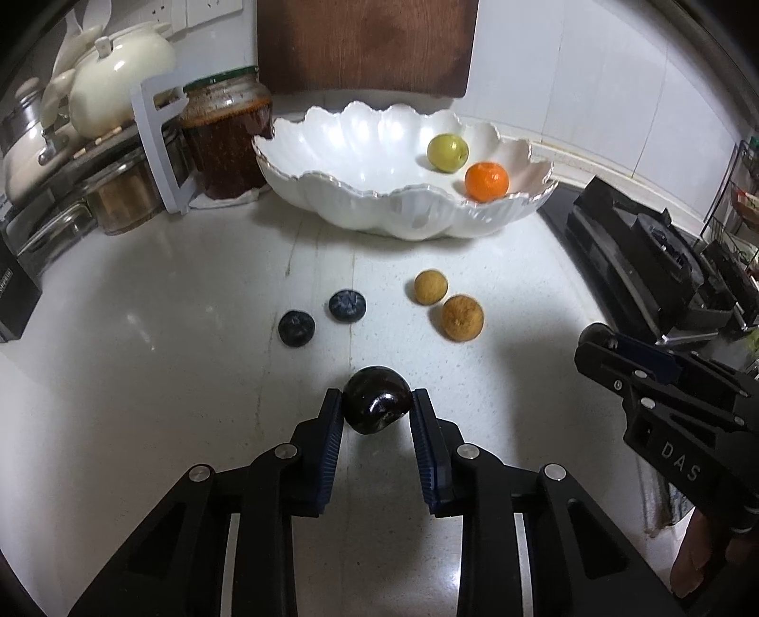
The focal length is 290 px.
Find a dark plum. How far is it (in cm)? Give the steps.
Location: (375, 400)
Edge pixels: (357, 371), (390, 424)
Size in the image = √((390 − 357)² + (424 − 371)²) = 62 px
True size ≈ 2.6 cm
Depth = focal length × true size / size in the image = 290 × 2.6 / 62 = 12.2 cm
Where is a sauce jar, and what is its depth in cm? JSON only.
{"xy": [227, 137], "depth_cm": 21.6}
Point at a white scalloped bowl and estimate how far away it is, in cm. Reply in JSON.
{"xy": [380, 210], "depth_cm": 16.7}
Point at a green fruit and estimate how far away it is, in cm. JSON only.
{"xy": [448, 151], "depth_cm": 27.6}
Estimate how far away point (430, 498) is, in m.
0.07
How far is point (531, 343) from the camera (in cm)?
17.3
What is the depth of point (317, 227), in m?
0.24
